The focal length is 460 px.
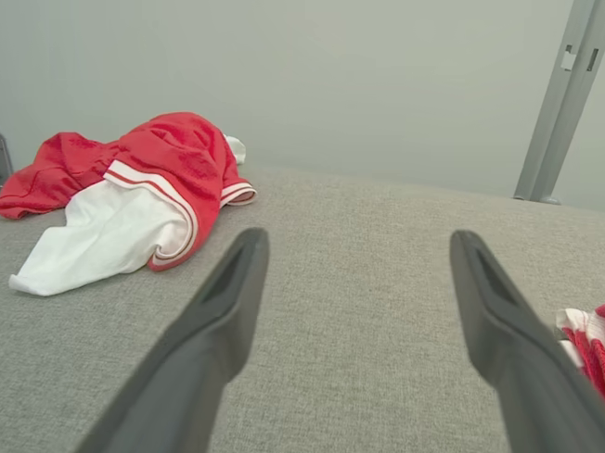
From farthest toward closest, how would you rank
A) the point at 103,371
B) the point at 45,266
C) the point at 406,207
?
the point at 406,207 > the point at 45,266 > the point at 103,371

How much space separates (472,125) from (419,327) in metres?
0.55

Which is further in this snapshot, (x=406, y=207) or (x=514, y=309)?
(x=406, y=207)

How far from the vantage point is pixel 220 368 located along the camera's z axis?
80 mm

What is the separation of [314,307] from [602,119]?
2.219 ft

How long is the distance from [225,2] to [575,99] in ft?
1.90

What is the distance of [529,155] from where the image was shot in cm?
74.7

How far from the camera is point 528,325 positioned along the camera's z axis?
0.247 ft

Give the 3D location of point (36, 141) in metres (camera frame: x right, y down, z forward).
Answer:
(-0.485, -0.157, 0.866)

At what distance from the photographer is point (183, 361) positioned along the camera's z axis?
0.238 feet

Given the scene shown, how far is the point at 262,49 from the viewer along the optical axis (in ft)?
2.40

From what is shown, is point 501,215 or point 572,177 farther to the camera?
point 572,177

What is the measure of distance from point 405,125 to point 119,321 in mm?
596

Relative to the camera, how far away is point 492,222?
16.32 inches

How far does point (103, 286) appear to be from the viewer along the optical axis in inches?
12.22

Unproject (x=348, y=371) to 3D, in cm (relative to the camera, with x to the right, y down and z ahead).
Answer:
(2.6, 8.2, 25.5)

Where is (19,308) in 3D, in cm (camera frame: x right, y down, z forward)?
(-17.4, 5.1, 29.3)

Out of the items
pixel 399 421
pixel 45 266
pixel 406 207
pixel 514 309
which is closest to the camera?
pixel 514 309

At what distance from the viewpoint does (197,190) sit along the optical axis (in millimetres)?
367

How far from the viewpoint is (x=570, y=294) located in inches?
12.44

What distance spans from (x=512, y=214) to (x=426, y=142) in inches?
13.90

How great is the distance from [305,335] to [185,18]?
2.054ft

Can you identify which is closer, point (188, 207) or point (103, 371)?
point (103, 371)
